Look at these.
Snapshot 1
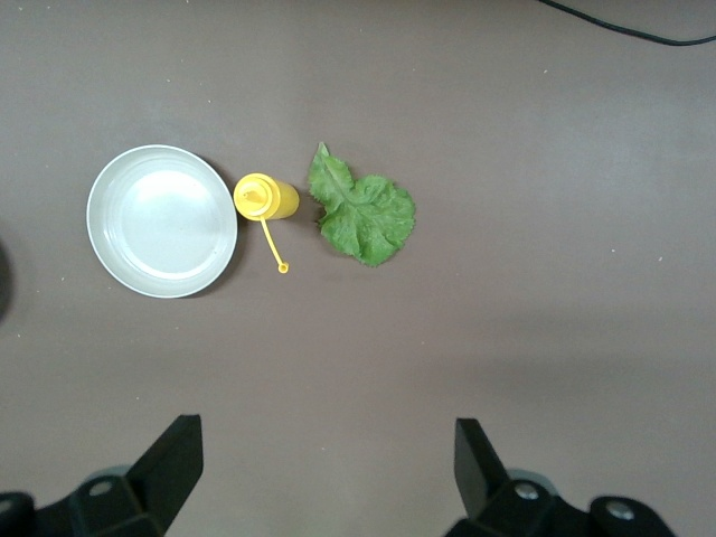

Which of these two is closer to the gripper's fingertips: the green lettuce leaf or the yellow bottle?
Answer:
the yellow bottle
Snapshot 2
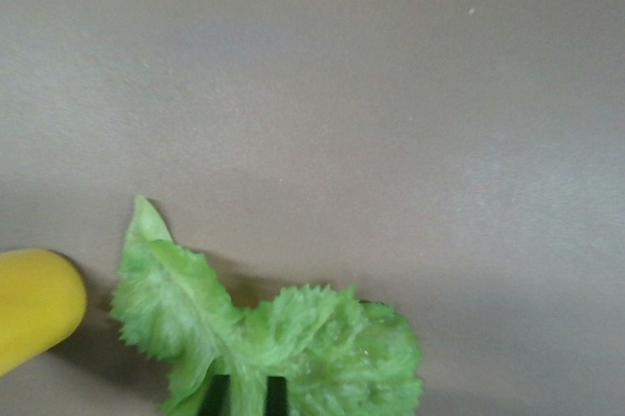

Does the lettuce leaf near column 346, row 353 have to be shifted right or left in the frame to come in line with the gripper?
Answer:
left
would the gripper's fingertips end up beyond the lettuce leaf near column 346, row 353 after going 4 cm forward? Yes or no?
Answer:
yes
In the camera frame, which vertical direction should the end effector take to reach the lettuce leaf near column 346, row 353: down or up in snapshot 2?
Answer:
up
